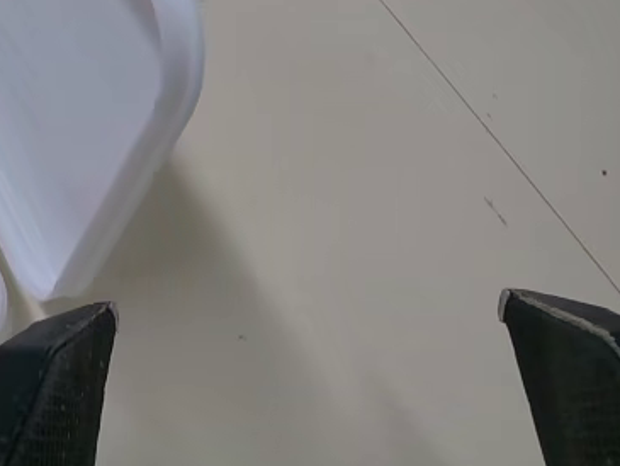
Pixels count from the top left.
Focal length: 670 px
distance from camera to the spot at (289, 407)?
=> 18.5cm
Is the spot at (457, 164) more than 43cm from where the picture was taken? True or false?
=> false
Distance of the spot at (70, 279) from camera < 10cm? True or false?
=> false
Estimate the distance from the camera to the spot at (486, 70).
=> 28.9cm
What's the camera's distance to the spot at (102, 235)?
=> 12.9cm
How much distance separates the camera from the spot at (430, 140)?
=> 25.7cm
